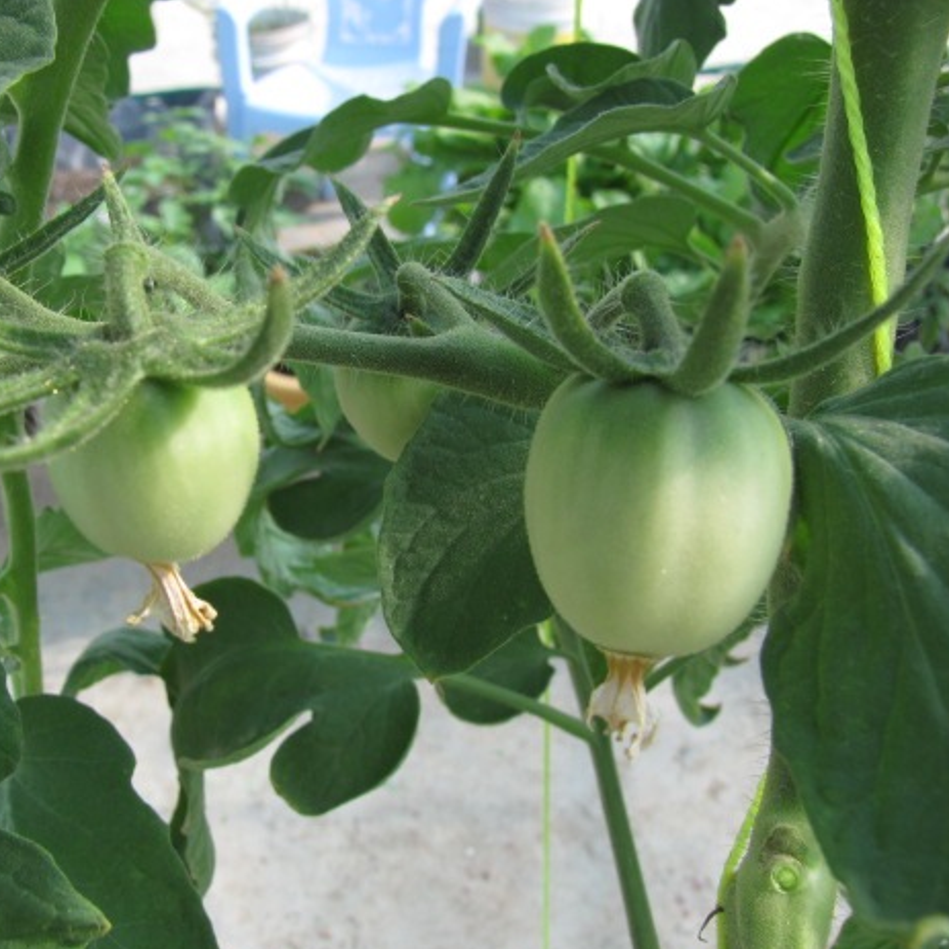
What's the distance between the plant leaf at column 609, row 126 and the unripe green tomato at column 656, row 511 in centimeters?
10.0 cm.

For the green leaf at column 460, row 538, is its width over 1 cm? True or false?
True.

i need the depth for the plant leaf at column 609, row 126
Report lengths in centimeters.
31.0 cm.

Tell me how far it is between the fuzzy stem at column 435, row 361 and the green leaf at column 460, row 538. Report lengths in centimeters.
3.4 cm.

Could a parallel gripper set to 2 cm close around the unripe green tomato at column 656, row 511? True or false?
False.

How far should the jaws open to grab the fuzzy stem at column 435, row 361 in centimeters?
0.7 cm.

